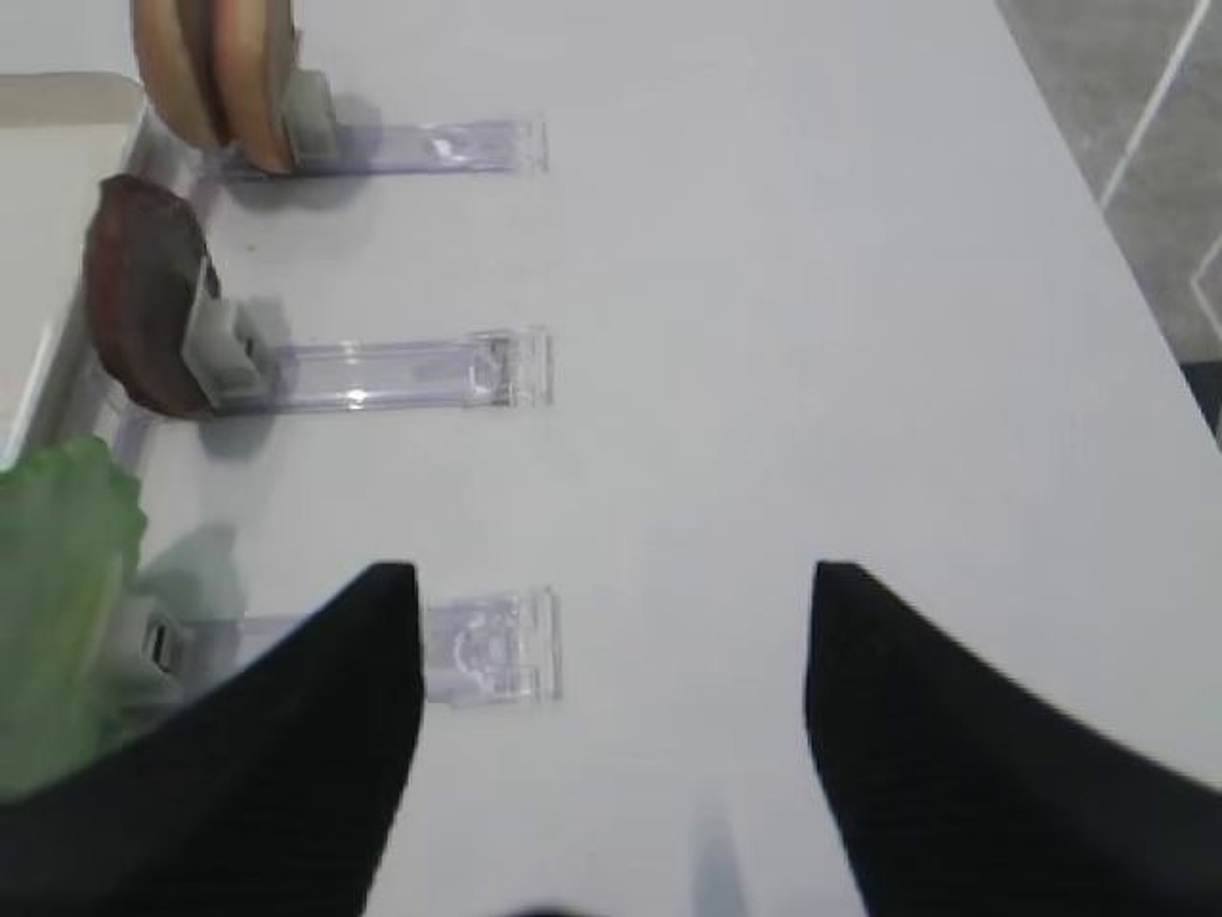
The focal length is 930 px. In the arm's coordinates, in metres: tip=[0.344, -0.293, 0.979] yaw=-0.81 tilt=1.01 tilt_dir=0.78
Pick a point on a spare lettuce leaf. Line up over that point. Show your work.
Spare lettuce leaf: at (58, 595)
Where the gripper would land: (624, 903)
Error right in the image ≈ -0.159 m
Error up in the image ≈ 0.067 m
Image right, in the arm's axes = (cos(yaw), sin(yaw)) = (cos(-0.81), sin(-0.81)) = (0.689, -0.724)
Image up, in the arm's axes = (-sin(yaw), cos(yaw)) = (0.724, 0.689)
Move = error right · image right + error up · image up = -0.159 · (0.689, -0.724) + 0.067 · (0.724, 0.689) = (-0.061, 0.161) m
Goal = tip + move = (0.344, -0.293) + (-0.061, 0.161) = (0.283, -0.132) m
Length of the move = √((-0.061)² + 0.161²) = 0.172 m
Already lined up (within 0.02 m)? 0.172 ≥ 0.02, so no
